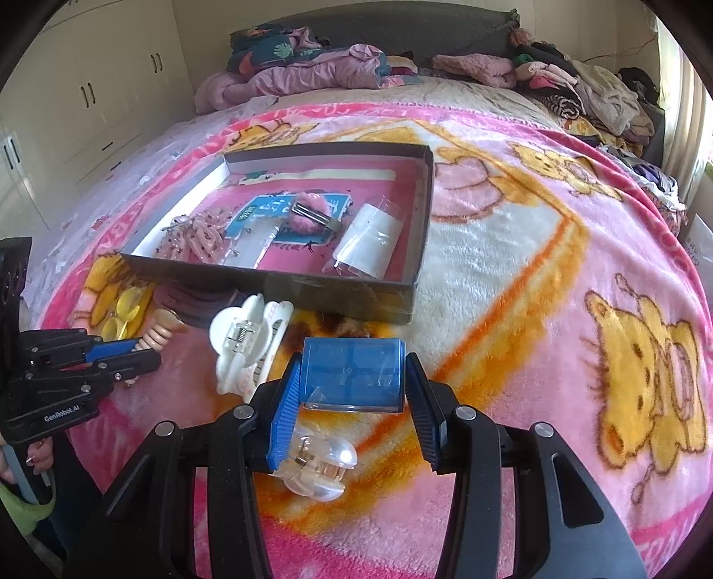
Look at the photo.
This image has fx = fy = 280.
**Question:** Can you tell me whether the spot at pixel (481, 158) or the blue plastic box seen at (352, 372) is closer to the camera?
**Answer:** The blue plastic box seen at (352, 372).

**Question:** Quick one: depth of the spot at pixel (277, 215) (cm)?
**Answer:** 26.5 centimeters.

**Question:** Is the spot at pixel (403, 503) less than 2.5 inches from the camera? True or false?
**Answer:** False.

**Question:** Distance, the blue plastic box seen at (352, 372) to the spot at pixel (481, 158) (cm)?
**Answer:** 38.0 centimeters.

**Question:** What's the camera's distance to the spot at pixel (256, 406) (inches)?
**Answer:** 3.1 inches.

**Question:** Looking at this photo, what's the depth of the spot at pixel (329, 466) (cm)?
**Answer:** 11.5 centimeters.

